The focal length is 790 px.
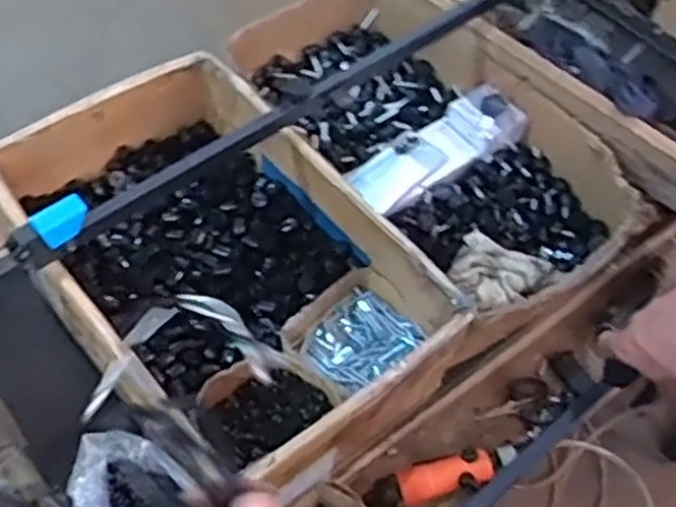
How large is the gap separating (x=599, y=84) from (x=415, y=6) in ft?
0.99

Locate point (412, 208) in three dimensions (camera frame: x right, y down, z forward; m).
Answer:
(0.100, -0.060, 1.076)

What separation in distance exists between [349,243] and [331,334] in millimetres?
121

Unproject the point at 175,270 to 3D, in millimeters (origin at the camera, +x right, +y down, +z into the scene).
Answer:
(-204, 22, 983)

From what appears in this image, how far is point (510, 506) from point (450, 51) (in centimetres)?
90.0

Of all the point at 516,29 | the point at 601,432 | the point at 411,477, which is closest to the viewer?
the point at 411,477

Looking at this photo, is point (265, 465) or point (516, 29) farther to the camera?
point (516, 29)

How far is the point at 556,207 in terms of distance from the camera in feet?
3.68

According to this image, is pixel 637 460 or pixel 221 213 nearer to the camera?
pixel 221 213

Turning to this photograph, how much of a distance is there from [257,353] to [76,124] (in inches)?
21.52

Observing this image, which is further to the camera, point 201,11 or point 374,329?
point 201,11

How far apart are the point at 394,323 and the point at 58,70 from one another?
145.0 centimetres

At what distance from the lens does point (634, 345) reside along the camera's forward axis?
26.63 inches

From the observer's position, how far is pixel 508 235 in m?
1.12

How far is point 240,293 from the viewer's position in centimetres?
100.0

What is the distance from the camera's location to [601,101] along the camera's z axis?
3.464 ft

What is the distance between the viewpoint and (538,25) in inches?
46.23

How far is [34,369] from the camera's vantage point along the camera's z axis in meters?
1.08

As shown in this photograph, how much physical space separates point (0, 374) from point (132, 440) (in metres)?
0.42

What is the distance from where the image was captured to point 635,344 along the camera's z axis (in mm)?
674

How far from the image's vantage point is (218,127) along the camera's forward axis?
113.7cm

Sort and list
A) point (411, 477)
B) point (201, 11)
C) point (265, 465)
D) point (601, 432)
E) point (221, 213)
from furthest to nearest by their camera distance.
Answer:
point (201, 11) → point (601, 432) → point (221, 213) → point (411, 477) → point (265, 465)

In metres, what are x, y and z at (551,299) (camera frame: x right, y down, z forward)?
(0.247, 0.053, 0.933)
